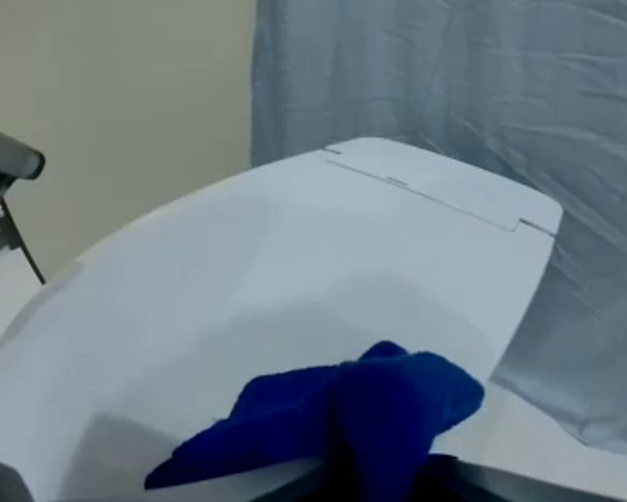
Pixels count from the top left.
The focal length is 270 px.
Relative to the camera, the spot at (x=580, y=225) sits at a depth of 36.1 centimeters.
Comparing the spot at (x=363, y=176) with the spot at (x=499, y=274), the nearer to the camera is the spot at (x=499, y=274).
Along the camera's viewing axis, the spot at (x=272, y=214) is 31.8 centimeters out.
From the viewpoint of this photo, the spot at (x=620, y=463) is 29.8 centimeters away.
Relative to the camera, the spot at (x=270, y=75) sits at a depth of 91.5 centimeters.
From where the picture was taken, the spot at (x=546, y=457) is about 40.0 centimeters away.
